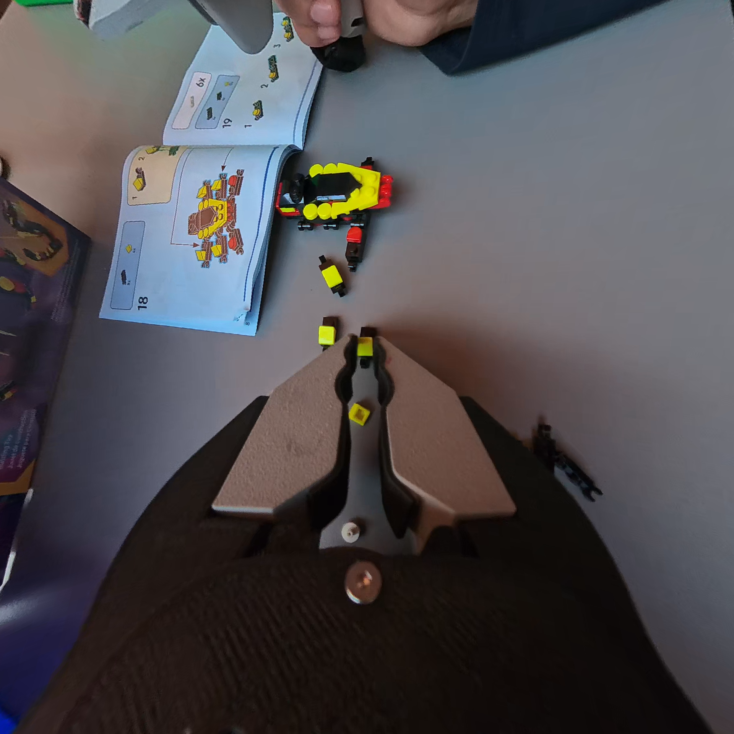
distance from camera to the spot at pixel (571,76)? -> 19.0 centimeters
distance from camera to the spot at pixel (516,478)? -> 7.1 centimeters
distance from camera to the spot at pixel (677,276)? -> 15.2 centimeters
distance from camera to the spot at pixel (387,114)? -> 20.1 centimeters
